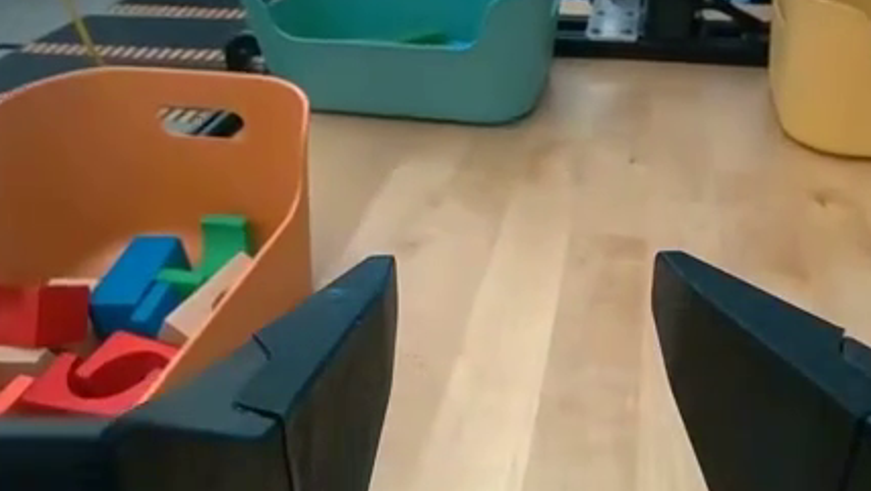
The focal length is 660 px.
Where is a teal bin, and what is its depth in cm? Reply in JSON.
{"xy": [397, 11], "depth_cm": 68.5}
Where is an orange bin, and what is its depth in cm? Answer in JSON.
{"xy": [49, 194], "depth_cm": 39.5}
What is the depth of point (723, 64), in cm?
62.8
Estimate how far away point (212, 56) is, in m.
2.930
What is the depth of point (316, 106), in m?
0.584
